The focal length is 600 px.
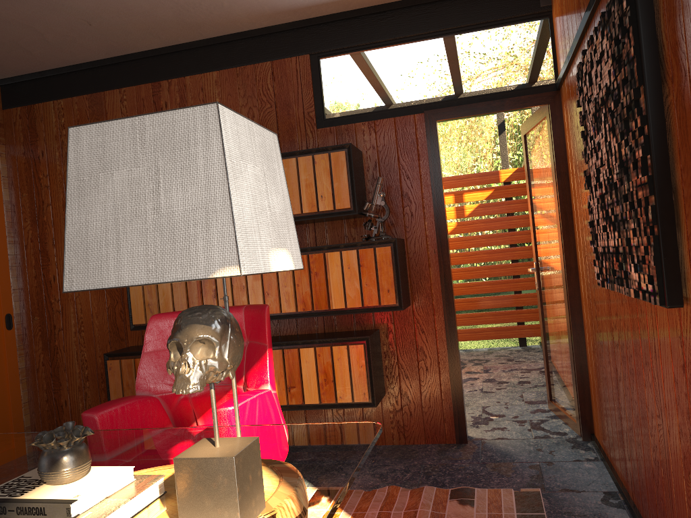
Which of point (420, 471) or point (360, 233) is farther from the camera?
point (360, 233)

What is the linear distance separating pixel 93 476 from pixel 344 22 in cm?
301

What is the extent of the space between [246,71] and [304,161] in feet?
2.75

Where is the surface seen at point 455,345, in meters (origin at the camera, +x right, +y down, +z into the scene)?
(0.63, 0.50, 3.43)

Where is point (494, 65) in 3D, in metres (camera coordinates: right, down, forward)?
(0.85, -1.10, 3.39)

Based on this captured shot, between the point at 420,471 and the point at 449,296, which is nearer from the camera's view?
the point at 420,471

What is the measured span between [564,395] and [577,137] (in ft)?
5.29

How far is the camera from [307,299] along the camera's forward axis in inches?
130

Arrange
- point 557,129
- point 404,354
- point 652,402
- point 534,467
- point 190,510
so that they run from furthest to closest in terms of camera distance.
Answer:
point 404,354
point 557,129
point 534,467
point 652,402
point 190,510

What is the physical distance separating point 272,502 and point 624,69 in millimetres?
1391

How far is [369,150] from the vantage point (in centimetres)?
354

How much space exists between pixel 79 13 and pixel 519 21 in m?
2.41

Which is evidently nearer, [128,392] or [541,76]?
[541,76]

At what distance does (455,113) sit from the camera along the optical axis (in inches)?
134

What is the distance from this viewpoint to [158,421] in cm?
244

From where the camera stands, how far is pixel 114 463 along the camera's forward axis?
5.12 ft

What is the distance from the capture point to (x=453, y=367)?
343 cm

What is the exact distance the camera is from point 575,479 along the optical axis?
109 inches

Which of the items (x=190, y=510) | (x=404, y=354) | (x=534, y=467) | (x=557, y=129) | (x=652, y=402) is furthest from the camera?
(x=404, y=354)

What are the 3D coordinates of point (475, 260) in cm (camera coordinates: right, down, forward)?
(143, 1, 657)

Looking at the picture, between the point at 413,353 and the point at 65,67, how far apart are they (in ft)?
9.66

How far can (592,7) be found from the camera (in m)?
2.16

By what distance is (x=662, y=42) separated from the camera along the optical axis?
1.48 metres
